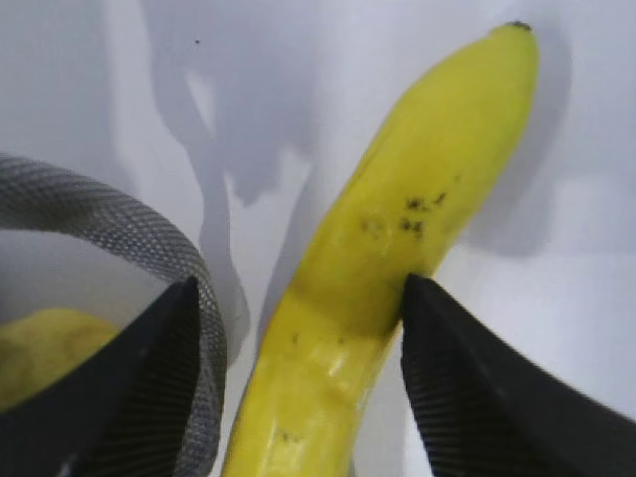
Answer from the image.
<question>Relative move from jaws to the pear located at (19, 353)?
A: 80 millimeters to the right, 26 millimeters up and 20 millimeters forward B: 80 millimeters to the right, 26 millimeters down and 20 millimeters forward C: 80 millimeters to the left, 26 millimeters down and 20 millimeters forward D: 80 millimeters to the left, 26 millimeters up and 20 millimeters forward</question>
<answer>C</answer>
